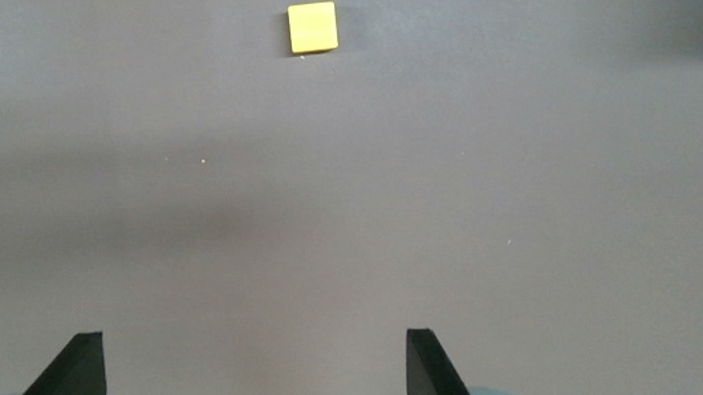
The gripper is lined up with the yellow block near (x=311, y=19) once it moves 37 millimetres right and 158 millimetres up.
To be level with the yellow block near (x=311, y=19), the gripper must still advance 408 millimetres.
